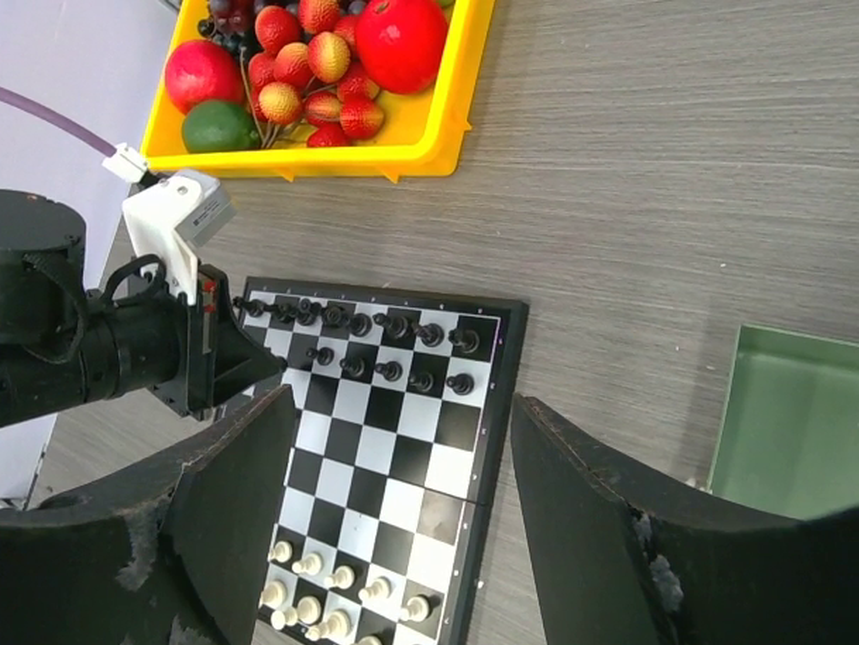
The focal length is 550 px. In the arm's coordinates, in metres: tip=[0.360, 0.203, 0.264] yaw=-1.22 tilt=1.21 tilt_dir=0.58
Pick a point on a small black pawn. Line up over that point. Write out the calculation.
Small black pawn: at (390, 370)
Spot straight below the gripper: (602, 455)
Error right in the image ≈ -0.142 m
Error up in the image ≈ 0.065 m
Image right, in the arm's axes = (cos(yaw), sin(yaw)) = (cos(-1.22), sin(-1.22)) = (0.344, -0.939)
Image up, in the arm's axes = (-sin(yaw), cos(yaw)) = (0.939, 0.344)
Move = error right × image right + error up × image up = -0.142 × (0.344, -0.939) + 0.065 × (0.939, 0.344) = (0.012, 0.156) m
Target = tip + move = (0.360, 0.203) + (0.012, 0.156) = (0.372, 0.359) m
Distance to move = √(0.012² + 0.156²) = 0.156 m
Lined up before the move (within 0.02 m)? 0.156 ≥ 0.02, so no
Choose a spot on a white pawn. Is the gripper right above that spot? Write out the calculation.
White pawn: at (309, 565)
Spot straight below the gripper: (602, 455)
Error right in the image ≈ -0.219 m
Error up in the image ≈ -0.077 m
Image right, in the arm's axes = (cos(yaw), sin(yaw)) = (cos(-1.22), sin(-1.22)) = (0.344, -0.939)
Image up, in the arm's axes = (-sin(yaw), cos(yaw)) = (0.939, 0.344)
Move = error right × image right + error up × image up = -0.219 × (0.344, -0.939) + (-0.077) × (0.939, 0.344) = (-0.148, 0.179) m
Target = tip + move = (0.360, 0.203) + (-0.148, 0.179) = (0.212, 0.382) m
Distance to move = √((-0.148)² + 0.179²) = 0.232 m
Lined up (within 0.02 m)? 0.232 ≥ 0.02, so no
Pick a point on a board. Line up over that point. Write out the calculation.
Board: at (394, 465)
Spot straight below the gripper: (602, 455)
Error right in the image ≈ -0.146 m
Error up in the image ≈ -0.004 m
Image right, in the arm's axes = (cos(yaw), sin(yaw)) = (cos(-1.22), sin(-1.22)) = (0.344, -0.939)
Image up, in the arm's axes = (-sin(yaw), cos(yaw)) = (0.939, 0.344)
Move = error right × image right + error up × image up = -0.146 × (0.344, -0.939) + (-0.004) × (0.939, 0.344) = (-0.054, 0.136) m
Target = tip + move = (0.360, 0.203) + (-0.054, 0.136) = (0.306, 0.339) m
Distance to move = √((-0.054)² + 0.136²) = 0.146 m
Lined up before the move (within 0.02 m)? 0.146 ≥ 0.02, so no
